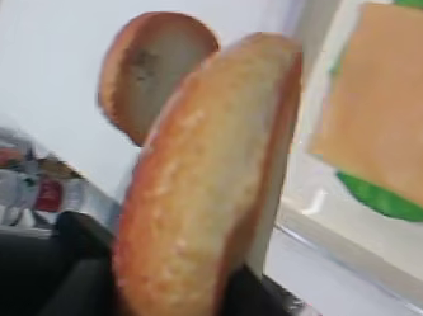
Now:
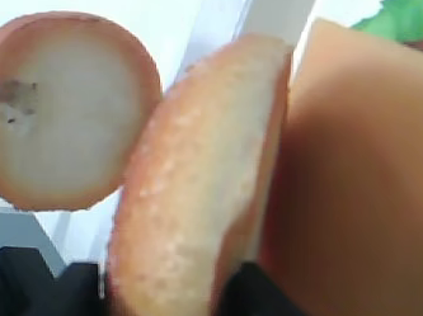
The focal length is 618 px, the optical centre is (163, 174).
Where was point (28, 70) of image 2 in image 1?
[152, 45]
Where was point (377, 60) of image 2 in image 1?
[405, 14]
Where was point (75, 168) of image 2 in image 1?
hidden
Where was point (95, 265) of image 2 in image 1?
on the gripper
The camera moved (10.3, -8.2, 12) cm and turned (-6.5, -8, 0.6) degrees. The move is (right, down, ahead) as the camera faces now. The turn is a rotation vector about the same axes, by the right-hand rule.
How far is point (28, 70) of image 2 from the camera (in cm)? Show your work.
Match in image 1: (152, 45)
Lens distortion: small
Without the rotation = (152, 45) rotated by (6.5, 8, -0.6) degrees = (238, -32)
Shift in x = 238 − 28 = 210 px
Pixels from centre = 238 − 163 = 75 px
Depth = (focal length × move right − pixels from centre × move ahead) / shift = (618 × 10.3 − 75 × 12) / 210 = (6365.4 − 900) / 210 = 5465.4 / 210 = 26.0 cm
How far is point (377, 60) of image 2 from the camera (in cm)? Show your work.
Match in image 1: (405, 14)
Lens distortion: small
Without the rotation = (405, 14) rotated by (6.5, 8, -0.6) degrees = (521, -81)
Shift in x = 521 − 377 = 144 px
Pixels from centre = 521 − 163 = 358 px
Depth = (focal length × move right − pixels from centre × move ahead) / shift = (618 × 10.3 − 358 × 12) / 144 = (6365.4 − 4296) / 144 = 2069.4 / 144 = 14.4 cm
